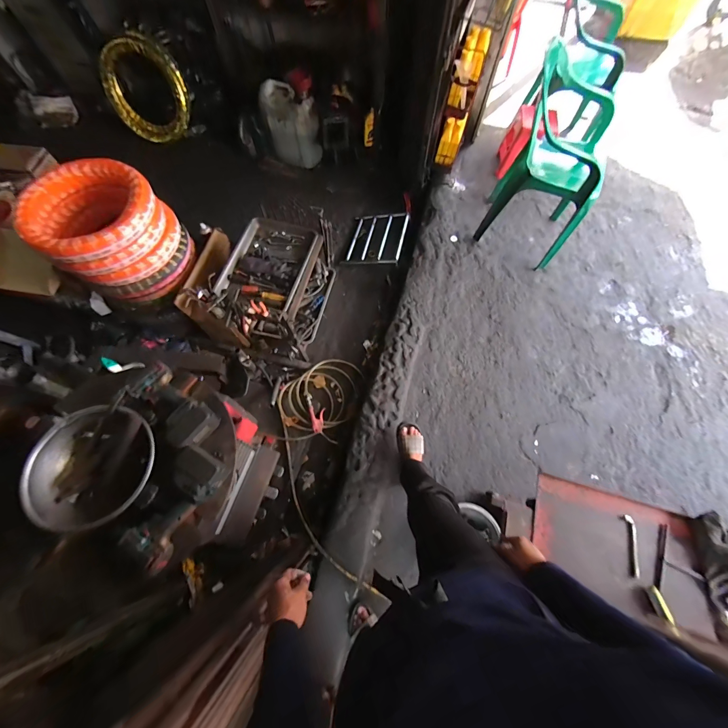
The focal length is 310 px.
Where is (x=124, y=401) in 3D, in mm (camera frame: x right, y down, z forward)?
(-608, 96, 789)

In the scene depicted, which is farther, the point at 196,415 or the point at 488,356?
the point at 488,356

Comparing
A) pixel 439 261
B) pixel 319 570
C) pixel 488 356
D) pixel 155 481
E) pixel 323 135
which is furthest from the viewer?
pixel 323 135

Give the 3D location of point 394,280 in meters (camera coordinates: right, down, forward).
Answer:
(0.186, -0.502, 1.865)

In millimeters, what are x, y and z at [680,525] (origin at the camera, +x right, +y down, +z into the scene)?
(897, 456, 878)

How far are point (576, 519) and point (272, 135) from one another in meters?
2.598

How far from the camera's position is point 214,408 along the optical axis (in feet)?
2.803

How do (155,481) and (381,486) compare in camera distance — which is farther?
(381,486)

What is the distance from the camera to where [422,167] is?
189.1 cm

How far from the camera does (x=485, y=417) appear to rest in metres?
1.443

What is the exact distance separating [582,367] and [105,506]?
1908mm

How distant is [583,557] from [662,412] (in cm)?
106.1

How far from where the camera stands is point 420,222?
194.2 cm

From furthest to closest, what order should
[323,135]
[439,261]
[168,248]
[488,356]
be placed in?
[323,135] > [439,261] > [488,356] > [168,248]

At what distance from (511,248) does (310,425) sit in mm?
1522

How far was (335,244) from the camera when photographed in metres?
1.992

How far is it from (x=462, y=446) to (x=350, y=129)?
212.1cm

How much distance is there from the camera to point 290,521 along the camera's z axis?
54.15 inches

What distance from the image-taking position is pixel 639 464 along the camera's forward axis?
1377 millimetres

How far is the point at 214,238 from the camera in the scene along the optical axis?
1.581m

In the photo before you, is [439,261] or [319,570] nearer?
[319,570]

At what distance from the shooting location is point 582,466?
135.6 centimetres

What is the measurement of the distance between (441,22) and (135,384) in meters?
1.853
